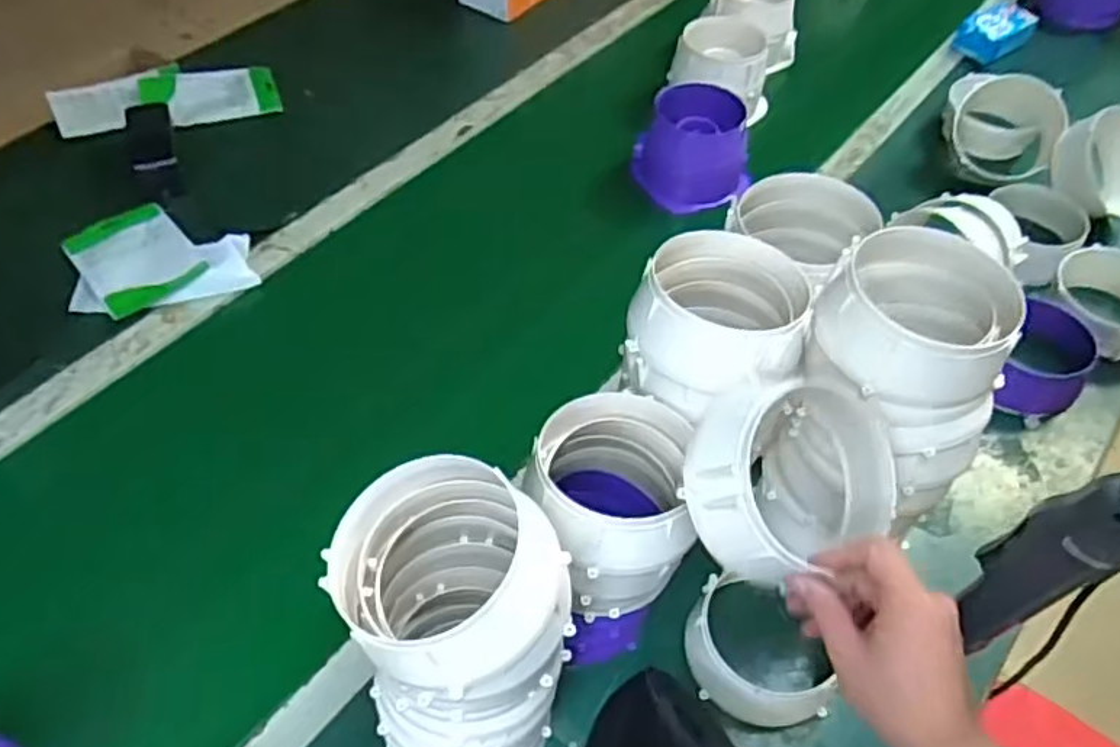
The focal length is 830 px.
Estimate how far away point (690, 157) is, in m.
0.99
